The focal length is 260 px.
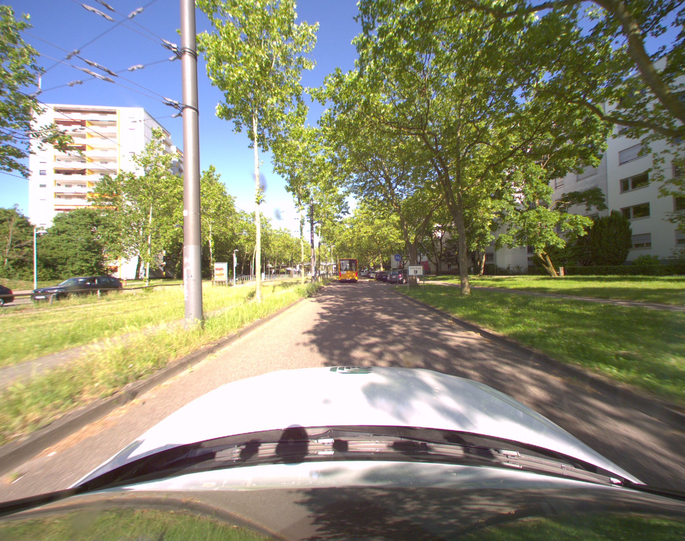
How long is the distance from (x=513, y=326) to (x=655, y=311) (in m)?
5.25

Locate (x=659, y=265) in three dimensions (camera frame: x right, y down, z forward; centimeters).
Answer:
(2291, -29, 1882)

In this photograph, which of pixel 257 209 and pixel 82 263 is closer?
pixel 257 209

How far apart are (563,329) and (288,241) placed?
166ft

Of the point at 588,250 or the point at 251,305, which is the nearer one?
the point at 251,305

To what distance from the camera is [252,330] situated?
659cm

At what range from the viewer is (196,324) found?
5282 millimetres

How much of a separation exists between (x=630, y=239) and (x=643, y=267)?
7.33 metres

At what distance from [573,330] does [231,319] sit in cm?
755

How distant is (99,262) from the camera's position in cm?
3966

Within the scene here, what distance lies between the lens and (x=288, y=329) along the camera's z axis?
6.58 meters

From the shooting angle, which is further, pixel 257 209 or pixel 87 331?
pixel 257 209

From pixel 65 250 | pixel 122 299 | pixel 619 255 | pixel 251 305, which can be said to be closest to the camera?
pixel 251 305

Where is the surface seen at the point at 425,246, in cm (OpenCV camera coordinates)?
(1495, -419, 4919)

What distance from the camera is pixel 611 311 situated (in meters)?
7.33

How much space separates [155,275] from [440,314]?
74839 mm

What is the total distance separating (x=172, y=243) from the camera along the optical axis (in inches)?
1758

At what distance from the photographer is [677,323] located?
5.88 m

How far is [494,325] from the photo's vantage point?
598 centimetres

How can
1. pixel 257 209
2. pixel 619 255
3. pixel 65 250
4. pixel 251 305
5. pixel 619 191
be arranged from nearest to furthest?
pixel 251 305 < pixel 257 209 < pixel 619 255 < pixel 619 191 < pixel 65 250

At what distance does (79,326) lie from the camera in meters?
6.17

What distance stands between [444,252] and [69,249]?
59.7 meters

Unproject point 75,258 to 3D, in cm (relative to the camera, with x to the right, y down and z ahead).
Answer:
(-3759, -138, 3549)
